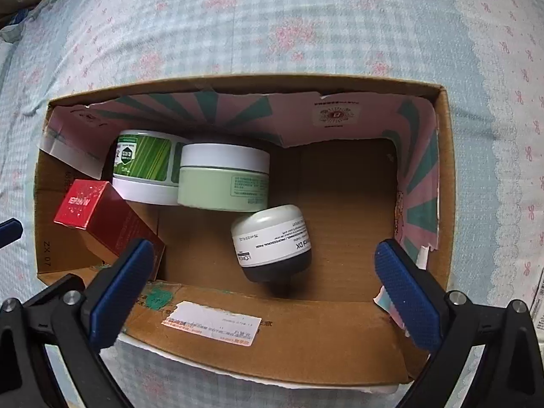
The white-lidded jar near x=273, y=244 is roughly 0.052m across.
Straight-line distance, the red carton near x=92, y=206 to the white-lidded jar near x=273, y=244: 0.126m.
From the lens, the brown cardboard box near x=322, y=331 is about 0.148m away.
